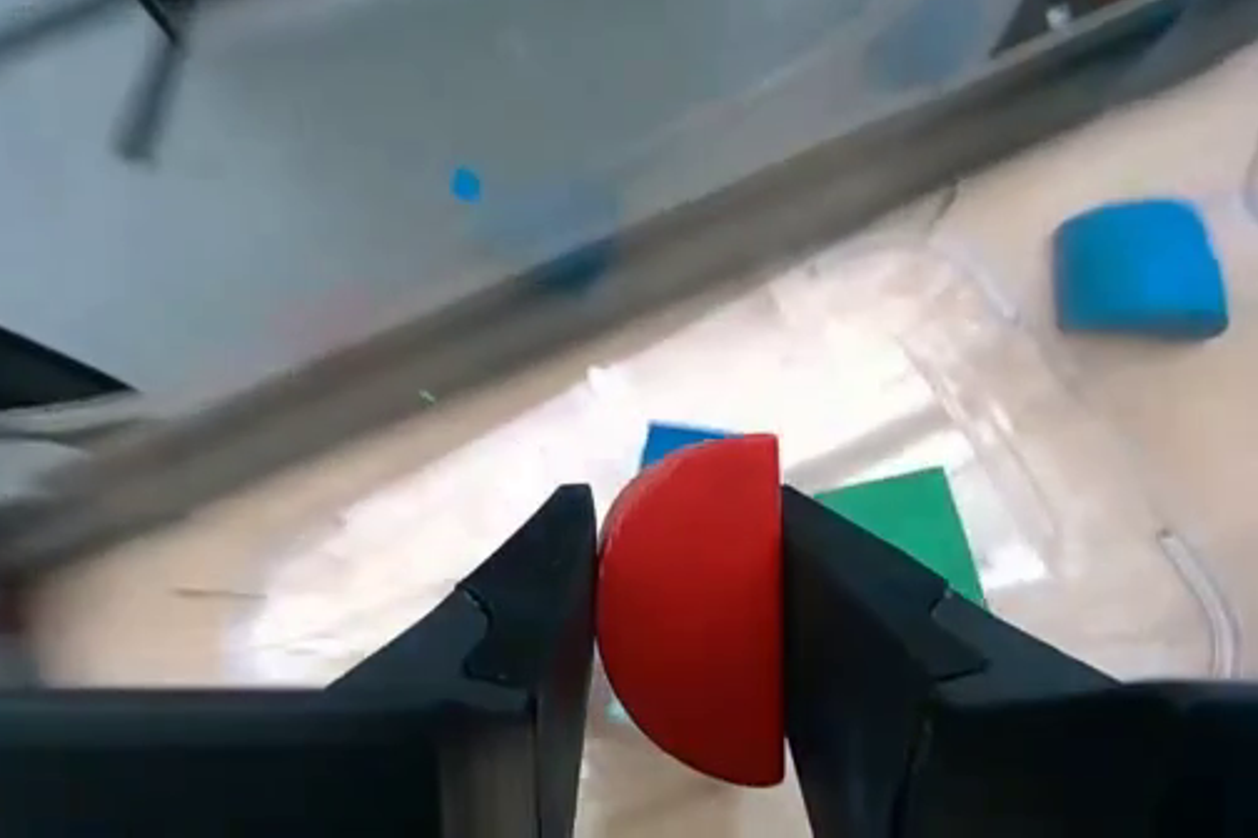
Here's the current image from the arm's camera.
does moving the blue block seen at column 1136, row 265 to the red half-round block seen at column 692, row 549 mean bringing it closer to the camera or farther from the camera?
A. closer
B. farther

A

Measured from the camera, is the red half-round block seen at column 692, row 549 closer or farther than the green block seen at column 902, row 505?
A. farther
B. closer

B

Is the width of the red half-round block seen at column 692, row 549 over 5 centimeters?
A. Yes
B. No

B

Compared with the red half-round block seen at column 692, row 549, which side is the blue block seen at column 1136, row 265 on in the image, left or right?
A. left
B. right

B

Using the red half-round block seen at column 692, row 549 as the anchor, which vertical direction in the image is the blue block seen at column 1136, row 265? Choose up or down.
A. down
B. up

B

which way does the blue block seen at column 1136, row 265 need to move to get to the green block seen at column 902, row 505? left or right?
A. right
B. left

B

